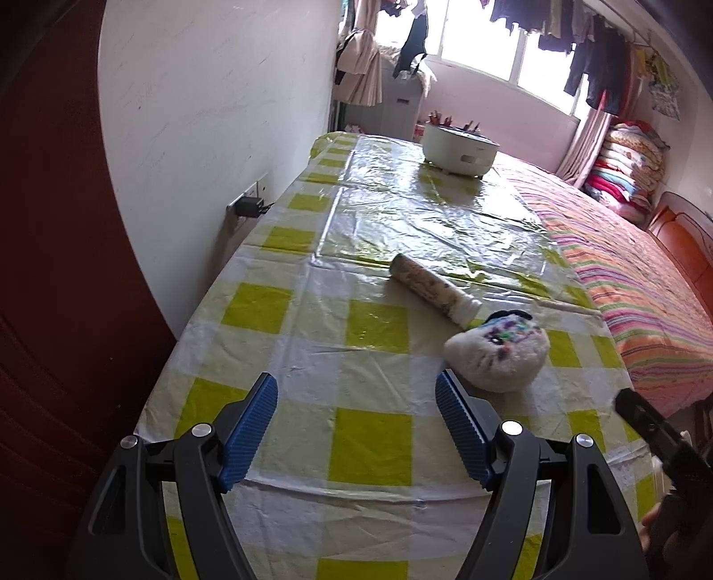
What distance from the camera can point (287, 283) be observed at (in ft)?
0.88

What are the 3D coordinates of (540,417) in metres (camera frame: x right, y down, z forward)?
(0.169, 0.104, 0.193)

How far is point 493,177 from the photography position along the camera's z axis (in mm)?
710

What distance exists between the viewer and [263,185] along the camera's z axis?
761mm

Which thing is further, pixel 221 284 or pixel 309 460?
pixel 221 284

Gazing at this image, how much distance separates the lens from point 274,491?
0.452 ft

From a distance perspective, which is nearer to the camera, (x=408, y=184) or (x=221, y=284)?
(x=221, y=284)

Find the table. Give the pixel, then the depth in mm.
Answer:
(369, 428), 179 mm

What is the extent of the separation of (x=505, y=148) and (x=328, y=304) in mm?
2884

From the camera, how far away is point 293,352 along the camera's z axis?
215 millimetres

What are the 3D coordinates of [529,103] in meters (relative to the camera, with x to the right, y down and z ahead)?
(1.696, -1.958, 1.738)

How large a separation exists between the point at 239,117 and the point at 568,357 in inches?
30.22

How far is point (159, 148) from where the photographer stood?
0.29 metres

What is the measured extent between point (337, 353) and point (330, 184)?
0.35 meters

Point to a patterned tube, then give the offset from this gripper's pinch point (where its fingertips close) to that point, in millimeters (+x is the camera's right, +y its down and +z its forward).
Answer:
(434, 292), offset (77, -45, 130)

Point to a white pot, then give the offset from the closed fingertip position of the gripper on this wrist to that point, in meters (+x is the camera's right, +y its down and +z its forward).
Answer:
(459, 149), offset (0.257, -0.417, 0.440)

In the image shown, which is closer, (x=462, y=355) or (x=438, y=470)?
(x=438, y=470)

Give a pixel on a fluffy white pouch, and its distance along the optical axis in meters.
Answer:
[497, 352], 0.184 meters

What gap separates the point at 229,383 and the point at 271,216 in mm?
253

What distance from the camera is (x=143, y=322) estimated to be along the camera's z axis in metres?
0.20

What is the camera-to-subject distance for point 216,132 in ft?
1.42
